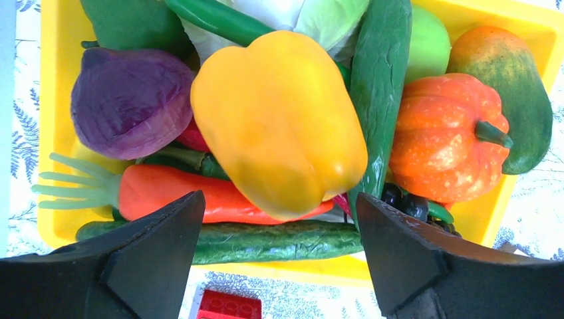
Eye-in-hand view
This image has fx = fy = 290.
To move the view from the orange pumpkin over to the yellow pepper at (x=275, y=114), should the frame pan left or right?
Answer: Left
Reading this photo right to left, which comes first, the orange pumpkin or the purple onion?
Answer: The orange pumpkin
Of the purple onion and the yellow pepper at (x=275, y=114), how many sit further left in the photo than the yellow pepper at (x=275, y=114): one or none?
Answer: One
